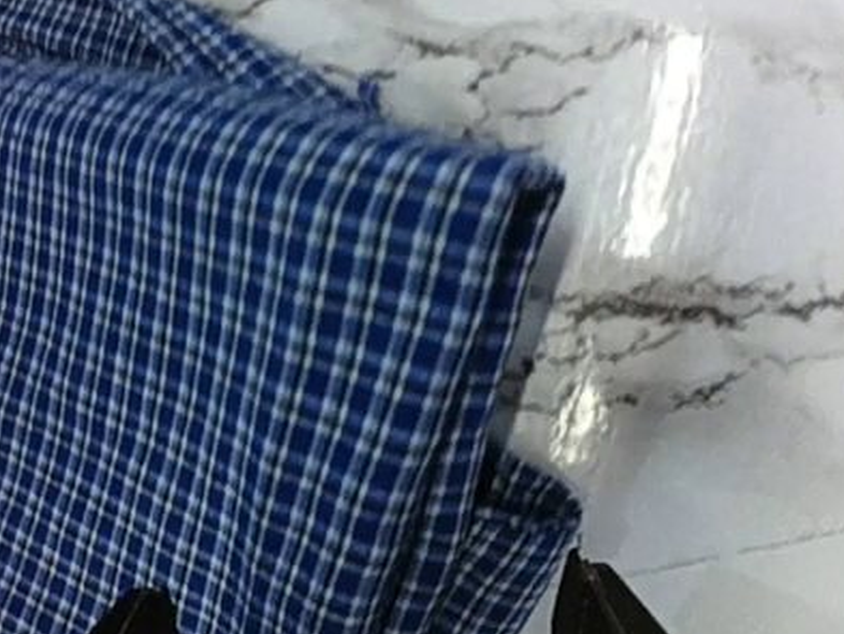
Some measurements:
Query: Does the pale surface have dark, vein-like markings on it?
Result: Yes, it does.
Query: am I lined up on the spot at (147, 364) to within 0.02 meters
(Y/N)
Result: N.
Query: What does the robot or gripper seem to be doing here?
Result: It seems to be handling or folding a piece of checked cloth.
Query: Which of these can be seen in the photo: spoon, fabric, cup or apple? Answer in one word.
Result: Fabric
